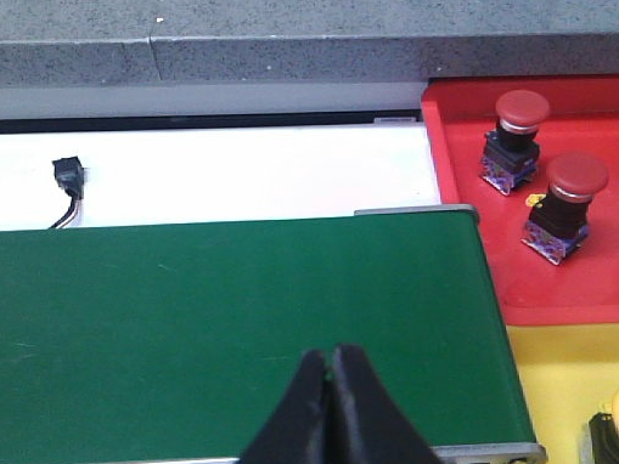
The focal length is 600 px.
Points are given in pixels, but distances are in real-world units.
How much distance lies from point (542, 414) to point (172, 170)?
0.340 meters

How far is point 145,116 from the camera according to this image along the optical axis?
0.553m

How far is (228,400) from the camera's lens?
0.985ft

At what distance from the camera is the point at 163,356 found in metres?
0.318

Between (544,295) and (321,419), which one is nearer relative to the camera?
(321,419)

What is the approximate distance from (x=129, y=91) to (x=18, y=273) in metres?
0.221

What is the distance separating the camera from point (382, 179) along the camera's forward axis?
1.625ft

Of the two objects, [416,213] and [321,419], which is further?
[416,213]

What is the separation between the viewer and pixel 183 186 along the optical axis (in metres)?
0.500

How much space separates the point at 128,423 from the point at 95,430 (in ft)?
0.050

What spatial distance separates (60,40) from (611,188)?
0.444 meters

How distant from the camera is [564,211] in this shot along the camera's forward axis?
392 millimetres

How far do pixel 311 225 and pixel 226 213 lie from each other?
0.417 feet

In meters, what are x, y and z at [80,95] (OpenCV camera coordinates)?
(-0.197, -0.118, 0.528)

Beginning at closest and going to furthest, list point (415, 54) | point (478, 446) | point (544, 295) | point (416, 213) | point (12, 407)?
point (478, 446) < point (12, 407) < point (416, 213) < point (544, 295) < point (415, 54)

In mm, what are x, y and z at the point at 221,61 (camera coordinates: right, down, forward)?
(-69, -136, 479)

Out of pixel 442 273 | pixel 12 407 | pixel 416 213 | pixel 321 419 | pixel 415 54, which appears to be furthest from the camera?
pixel 415 54

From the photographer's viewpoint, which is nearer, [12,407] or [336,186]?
[12,407]

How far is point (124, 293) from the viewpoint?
13.56 inches

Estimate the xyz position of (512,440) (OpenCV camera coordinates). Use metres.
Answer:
(0.095, 0.098, 0.280)

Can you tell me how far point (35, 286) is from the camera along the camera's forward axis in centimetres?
35.0

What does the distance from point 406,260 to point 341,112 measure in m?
0.241

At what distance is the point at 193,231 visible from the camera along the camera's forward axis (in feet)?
1.220
